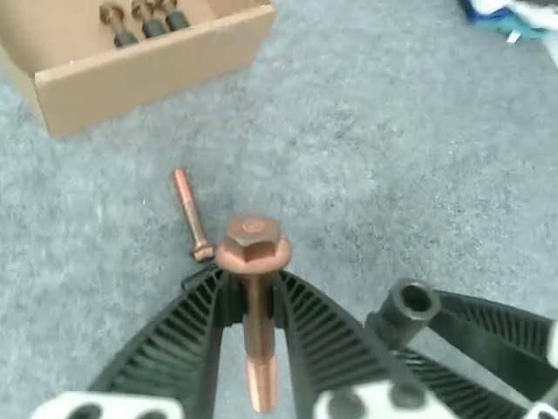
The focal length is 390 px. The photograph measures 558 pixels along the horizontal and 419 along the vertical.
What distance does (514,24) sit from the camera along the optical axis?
544mm

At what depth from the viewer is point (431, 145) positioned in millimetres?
429

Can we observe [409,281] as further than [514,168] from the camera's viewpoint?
No

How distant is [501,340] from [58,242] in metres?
0.26

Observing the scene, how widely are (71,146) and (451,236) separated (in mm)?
351

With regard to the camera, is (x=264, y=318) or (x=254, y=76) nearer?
(x=264, y=318)

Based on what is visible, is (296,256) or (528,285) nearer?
(296,256)

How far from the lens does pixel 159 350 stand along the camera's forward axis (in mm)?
88

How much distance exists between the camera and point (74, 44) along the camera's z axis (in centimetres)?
31.2

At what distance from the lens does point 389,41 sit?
1.508 ft

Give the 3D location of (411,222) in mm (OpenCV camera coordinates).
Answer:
(130, 12, 384)

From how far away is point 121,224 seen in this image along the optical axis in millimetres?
282

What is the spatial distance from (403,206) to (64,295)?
0.30 metres

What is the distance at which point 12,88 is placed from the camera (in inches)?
11.22

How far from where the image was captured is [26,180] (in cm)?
26.9

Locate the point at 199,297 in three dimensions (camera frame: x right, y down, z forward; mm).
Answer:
(-21, 24, 107)

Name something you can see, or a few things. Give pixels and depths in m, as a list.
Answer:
- copper bolt (254,262): 0.102 m

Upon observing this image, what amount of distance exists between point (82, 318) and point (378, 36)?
0.41 meters
